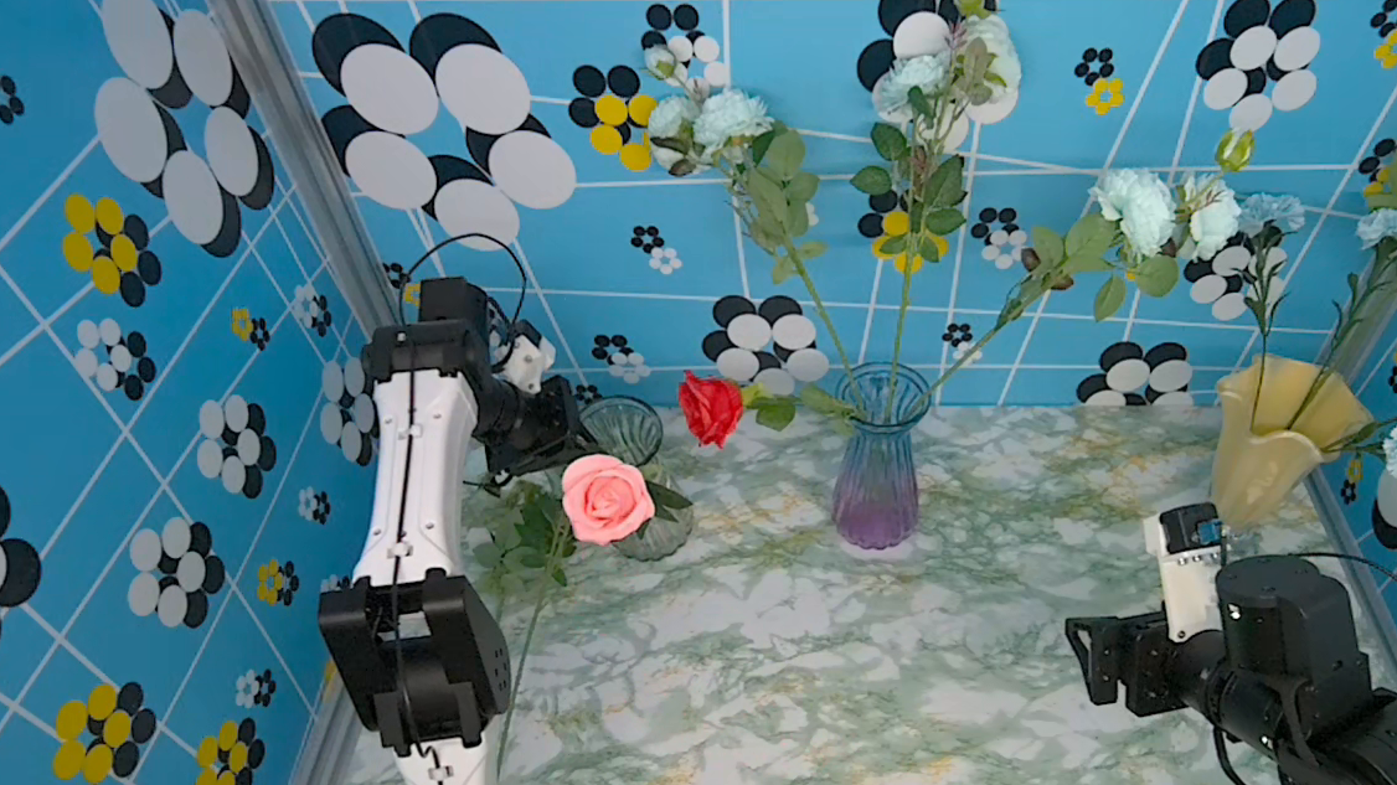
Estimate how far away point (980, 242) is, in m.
1.066
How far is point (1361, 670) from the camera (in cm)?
52.9
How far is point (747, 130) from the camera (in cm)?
85.4
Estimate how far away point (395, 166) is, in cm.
98.3
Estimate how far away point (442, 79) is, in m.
0.913
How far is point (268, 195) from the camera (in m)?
0.924
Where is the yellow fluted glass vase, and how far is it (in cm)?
(1274, 419), 100.1 cm
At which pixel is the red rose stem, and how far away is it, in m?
(781, 411), 0.884 m
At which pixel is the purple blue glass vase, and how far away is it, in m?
(879, 483), 1.077 m
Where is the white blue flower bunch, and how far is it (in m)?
(1139, 227), 0.752 m
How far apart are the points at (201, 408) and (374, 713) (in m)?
0.401
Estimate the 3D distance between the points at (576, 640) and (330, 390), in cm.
40.2
